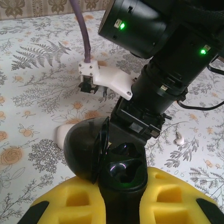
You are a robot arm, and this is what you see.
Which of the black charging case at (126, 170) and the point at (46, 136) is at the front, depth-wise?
the black charging case at (126, 170)
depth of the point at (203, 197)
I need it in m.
0.061 m
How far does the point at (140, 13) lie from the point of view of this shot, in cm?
15.9 cm
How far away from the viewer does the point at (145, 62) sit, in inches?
20.5 in
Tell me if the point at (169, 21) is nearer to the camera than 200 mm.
yes
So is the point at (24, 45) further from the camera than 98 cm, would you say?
no
